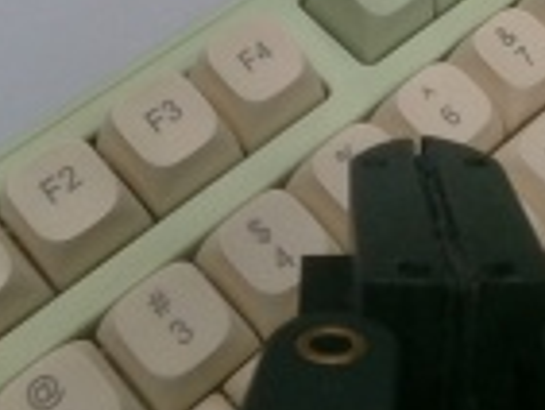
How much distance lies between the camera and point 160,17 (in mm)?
197

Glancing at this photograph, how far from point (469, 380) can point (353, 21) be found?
8.9 centimetres

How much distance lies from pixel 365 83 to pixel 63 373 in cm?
7.1

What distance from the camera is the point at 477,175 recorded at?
0.302ft

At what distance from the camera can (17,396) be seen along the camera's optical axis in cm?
11.7

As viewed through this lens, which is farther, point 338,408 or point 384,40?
point 384,40

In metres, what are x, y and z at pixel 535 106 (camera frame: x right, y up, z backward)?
(0.046, 0.017, -0.145)

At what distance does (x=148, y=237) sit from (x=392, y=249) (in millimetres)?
62

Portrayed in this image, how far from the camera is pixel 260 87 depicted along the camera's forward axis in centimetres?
13.9

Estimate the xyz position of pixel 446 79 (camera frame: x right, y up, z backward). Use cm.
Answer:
(3.0, 2.2, -14.1)

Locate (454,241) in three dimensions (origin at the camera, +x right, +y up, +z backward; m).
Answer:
(0.018, -0.004, -0.082)

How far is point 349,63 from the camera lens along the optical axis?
152mm

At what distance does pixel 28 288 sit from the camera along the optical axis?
12.8cm

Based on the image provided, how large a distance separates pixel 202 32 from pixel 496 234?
84mm

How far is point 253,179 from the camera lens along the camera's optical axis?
0.14 meters

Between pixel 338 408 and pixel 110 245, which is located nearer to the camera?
pixel 338 408

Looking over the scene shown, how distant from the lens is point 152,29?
0.20m

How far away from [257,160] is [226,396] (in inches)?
1.56

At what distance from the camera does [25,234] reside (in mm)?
129

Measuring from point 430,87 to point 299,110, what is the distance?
0.02 m
